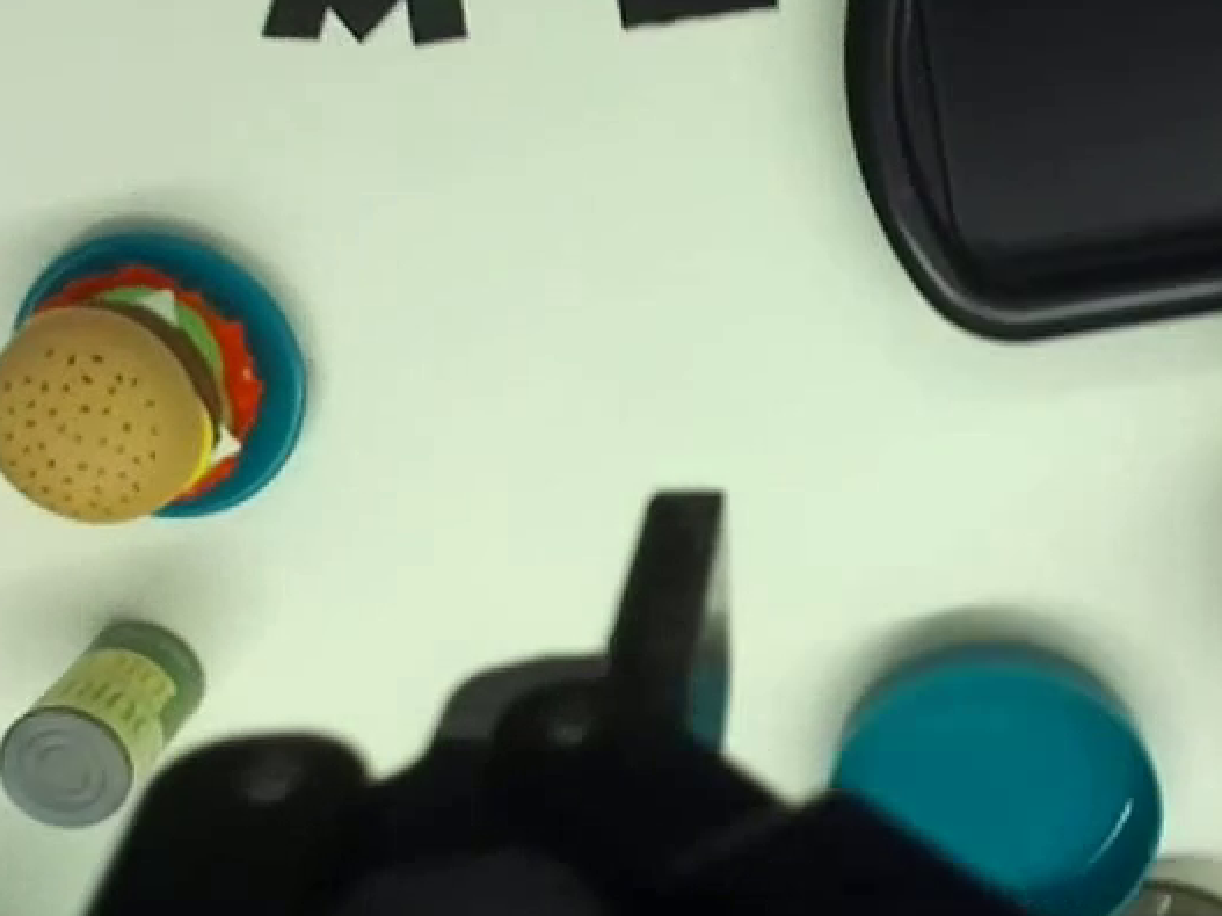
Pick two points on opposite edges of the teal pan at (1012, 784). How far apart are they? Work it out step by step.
Actual span ≈ 11.7 cm
Edge pixels: (876, 673), (1156, 850)
Span in pixels = √((1156 - 876)² + (850 - 673)²) = 331 px
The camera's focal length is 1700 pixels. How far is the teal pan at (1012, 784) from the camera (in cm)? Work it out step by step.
Depth = focal length · actual span / span in pixels = 1700 · 11.7 / 331 = 60.1 cm
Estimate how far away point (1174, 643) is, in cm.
58.8
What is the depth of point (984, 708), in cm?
59.2
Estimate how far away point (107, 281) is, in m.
0.541
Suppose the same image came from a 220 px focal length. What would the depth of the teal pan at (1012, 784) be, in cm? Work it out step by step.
Depth = focal length · actual span / span in pixels = 220 · 11.7 / 331 = 7.8 cm
